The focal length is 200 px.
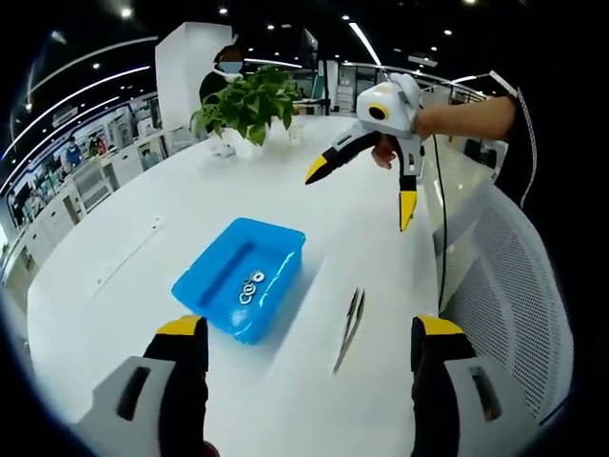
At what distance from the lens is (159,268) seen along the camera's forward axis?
28.8 cm

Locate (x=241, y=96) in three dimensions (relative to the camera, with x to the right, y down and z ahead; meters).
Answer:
(-0.212, -0.422, 0.515)

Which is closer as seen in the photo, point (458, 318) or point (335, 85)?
point (458, 318)

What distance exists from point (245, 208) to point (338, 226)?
20.5 cm

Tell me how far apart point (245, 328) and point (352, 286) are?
0.527 ft

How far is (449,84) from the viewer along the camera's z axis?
3.66 m

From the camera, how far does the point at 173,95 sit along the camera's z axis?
83.48 inches

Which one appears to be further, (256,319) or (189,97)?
(189,97)

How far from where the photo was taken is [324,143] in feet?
2.71

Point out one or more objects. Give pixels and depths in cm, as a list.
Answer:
- container (240, 278): 28.0 cm
- tweezers (351, 327): 22.4 cm

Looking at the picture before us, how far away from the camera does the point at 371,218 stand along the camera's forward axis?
0.40 m

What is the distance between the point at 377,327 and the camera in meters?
0.22

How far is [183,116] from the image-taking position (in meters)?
2.31

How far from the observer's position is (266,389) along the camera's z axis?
0.531 ft

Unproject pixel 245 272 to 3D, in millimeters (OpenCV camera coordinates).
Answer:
(-93, 66, 289)

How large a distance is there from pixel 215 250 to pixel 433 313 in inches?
12.83

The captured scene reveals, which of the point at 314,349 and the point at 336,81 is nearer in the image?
the point at 314,349

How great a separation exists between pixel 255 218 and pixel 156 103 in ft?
13.31
